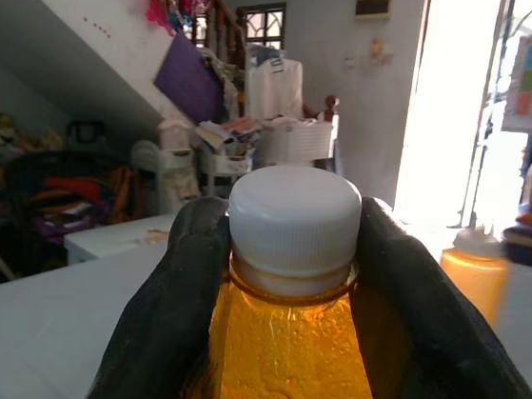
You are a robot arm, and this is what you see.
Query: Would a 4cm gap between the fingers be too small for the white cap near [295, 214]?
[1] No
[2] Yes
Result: [1] No
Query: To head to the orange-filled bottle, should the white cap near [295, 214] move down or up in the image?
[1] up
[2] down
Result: [2] down
